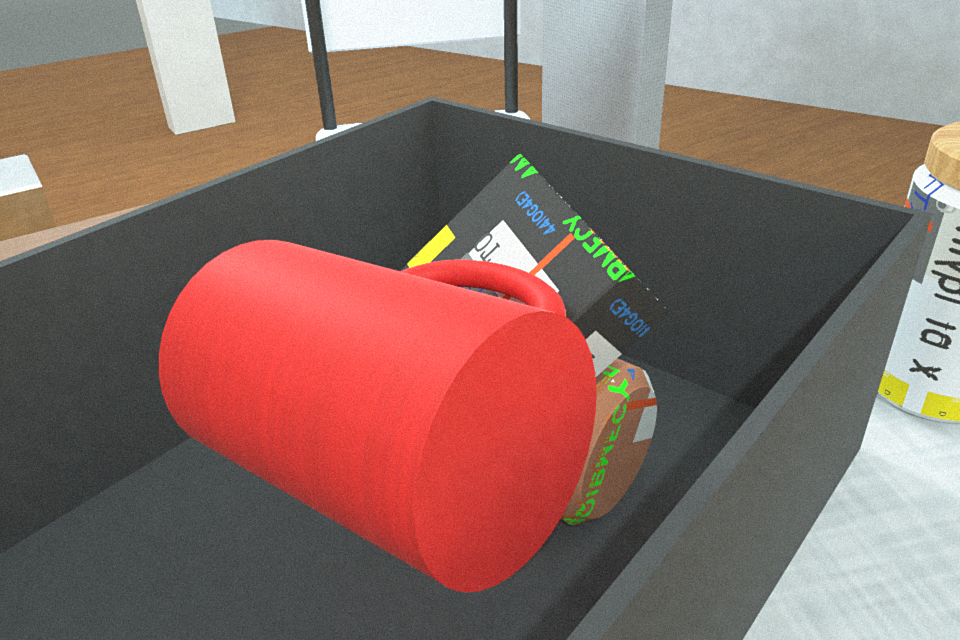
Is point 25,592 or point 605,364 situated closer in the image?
point 605,364

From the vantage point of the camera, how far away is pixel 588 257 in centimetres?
26.4

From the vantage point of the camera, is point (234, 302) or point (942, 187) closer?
point (234, 302)

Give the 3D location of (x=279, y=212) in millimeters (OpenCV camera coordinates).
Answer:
(-97, -52, 380)

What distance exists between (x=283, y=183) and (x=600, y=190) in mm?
154

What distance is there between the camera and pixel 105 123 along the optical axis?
3.122 metres

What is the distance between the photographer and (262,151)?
2802 mm

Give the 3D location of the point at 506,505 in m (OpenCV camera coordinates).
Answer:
(0.007, 0.048, 0.202)

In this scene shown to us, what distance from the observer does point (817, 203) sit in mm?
322

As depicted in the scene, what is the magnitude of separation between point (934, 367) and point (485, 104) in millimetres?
2942

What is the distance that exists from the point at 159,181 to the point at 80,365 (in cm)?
249.1

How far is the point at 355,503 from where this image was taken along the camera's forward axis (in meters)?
0.189

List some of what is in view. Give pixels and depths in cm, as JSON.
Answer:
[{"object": "mug", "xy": [390, 398], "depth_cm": 18.0}]

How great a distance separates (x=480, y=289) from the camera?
289mm

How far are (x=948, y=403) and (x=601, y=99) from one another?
5.395ft

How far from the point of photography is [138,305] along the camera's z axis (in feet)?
1.108

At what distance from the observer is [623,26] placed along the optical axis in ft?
5.787
